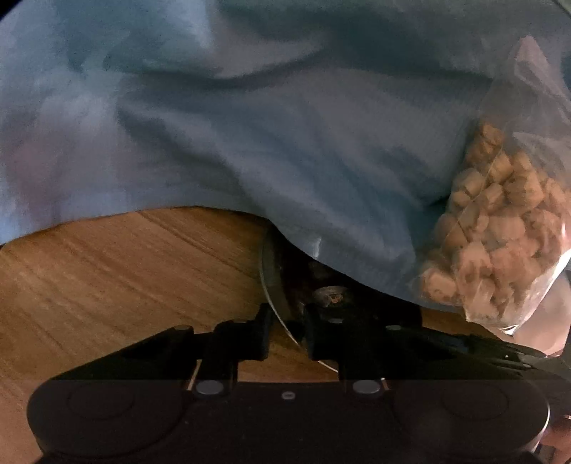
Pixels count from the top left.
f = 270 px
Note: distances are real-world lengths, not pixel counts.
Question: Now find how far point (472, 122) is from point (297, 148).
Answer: 156 mm

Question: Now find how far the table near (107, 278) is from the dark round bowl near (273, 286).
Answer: 113 mm

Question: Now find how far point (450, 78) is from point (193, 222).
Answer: 232 mm

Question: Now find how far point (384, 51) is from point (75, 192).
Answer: 233 mm

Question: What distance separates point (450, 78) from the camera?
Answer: 150 mm

